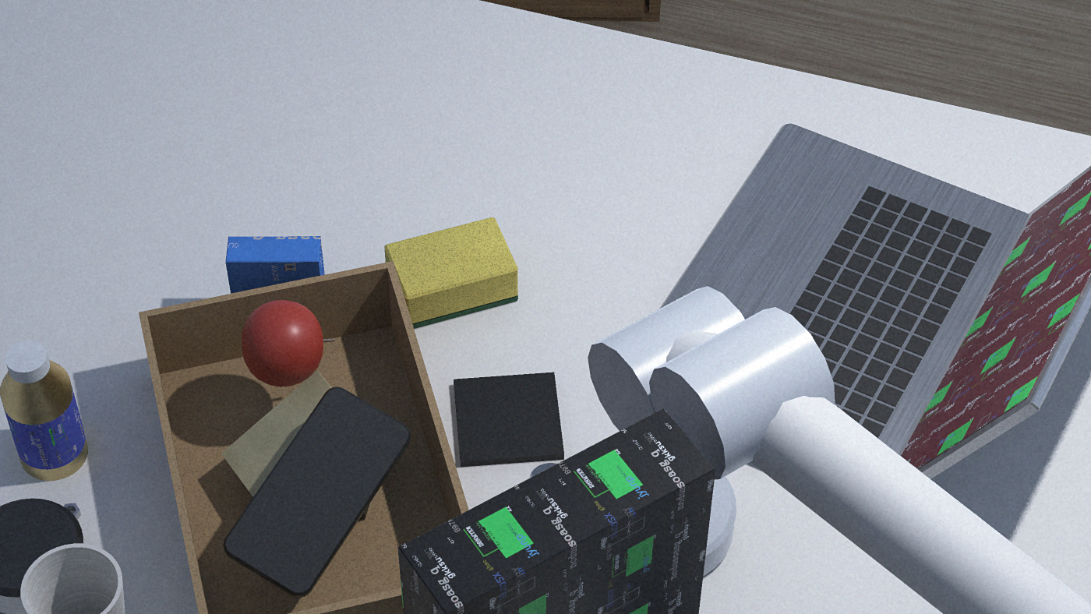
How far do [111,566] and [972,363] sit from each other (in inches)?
25.84

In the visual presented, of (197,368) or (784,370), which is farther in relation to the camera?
(197,368)

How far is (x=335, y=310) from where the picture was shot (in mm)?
1693

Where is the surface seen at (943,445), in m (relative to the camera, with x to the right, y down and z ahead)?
(0.287, 0.100, 1.545)

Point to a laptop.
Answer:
(907, 288)

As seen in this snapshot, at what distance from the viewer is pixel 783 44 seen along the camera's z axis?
3188 millimetres

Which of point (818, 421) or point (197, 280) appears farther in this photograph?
point (197, 280)

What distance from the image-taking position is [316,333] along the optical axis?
1600 millimetres

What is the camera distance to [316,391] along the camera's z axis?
1605 millimetres

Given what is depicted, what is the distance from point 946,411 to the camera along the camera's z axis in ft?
5.25

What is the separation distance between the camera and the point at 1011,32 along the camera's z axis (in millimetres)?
3208

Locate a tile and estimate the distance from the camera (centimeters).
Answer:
(508, 419), 166.2 centimeters

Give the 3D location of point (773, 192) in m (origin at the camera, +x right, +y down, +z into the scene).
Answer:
(0.193, -0.097, 1.811)

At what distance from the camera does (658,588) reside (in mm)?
1358

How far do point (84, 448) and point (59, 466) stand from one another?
0.03m

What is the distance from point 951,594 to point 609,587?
0.705 ft

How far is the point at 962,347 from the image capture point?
1.69 meters

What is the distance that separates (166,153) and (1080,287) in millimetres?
792

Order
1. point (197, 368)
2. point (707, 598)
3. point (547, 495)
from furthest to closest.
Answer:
point (197, 368)
point (707, 598)
point (547, 495)
